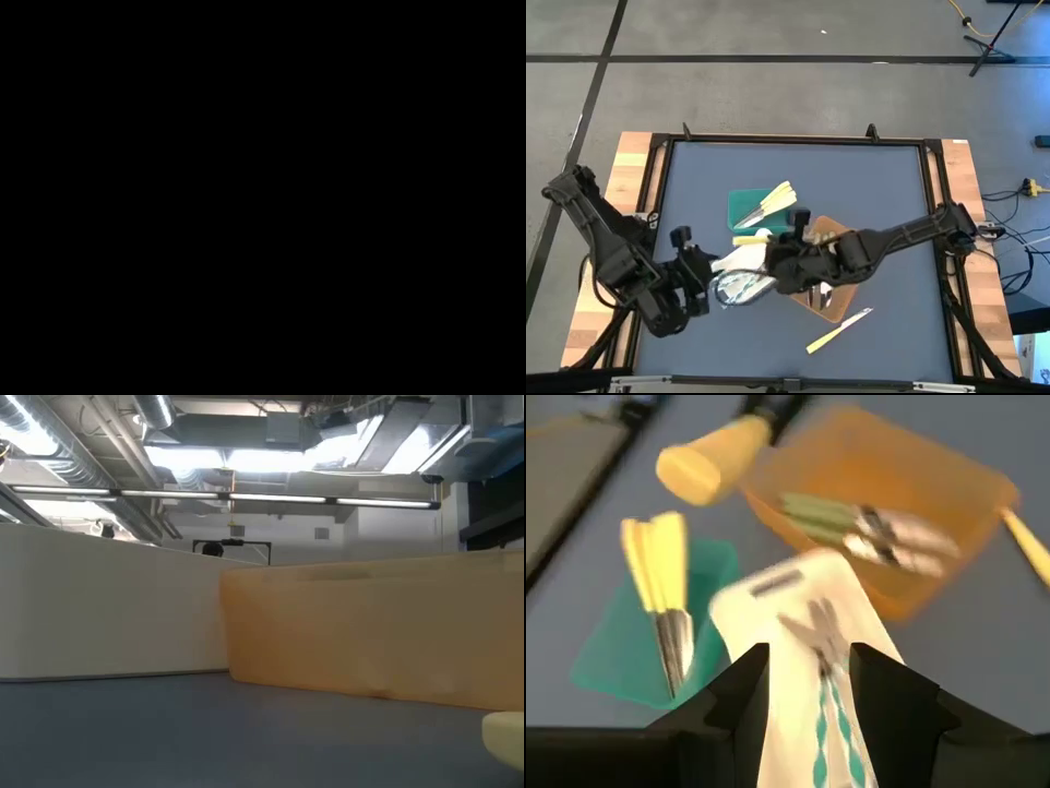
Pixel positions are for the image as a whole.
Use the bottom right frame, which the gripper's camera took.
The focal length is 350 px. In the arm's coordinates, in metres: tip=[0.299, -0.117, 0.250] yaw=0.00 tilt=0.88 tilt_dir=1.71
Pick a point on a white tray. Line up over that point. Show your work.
White tray: at (819, 628)
Going straight down, the gripper lands at: (831, 742)
Gap right in the picture ≈ -0.005 m
Gap up in the picture ≈ 0.103 m
Picture right, in the arm's axes = (cos(yaw), sin(yaw)) = (cos(0.00), sin(0.00)) = (1.000, 0.000)
Picture up, in the arm's axes = (-sin(yaw), cos(yaw)) = (0.000, 1.000)
Move = gap right × picture right + gap up × picture up = -0.005 × (1.000, 0.000) + 0.103 × (0.000, 1.000) = (-0.005, 0.103) m
New position = tip + move = (0.299, -0.117) + (-0.005, 0.103) = (0.294, -0.014) m
Distance to move = √((-0.005)² + 0.103²) = 0.103 m
Lined up to begin with (within 0.02 m)? 0.103 ≥ 0.02, so no
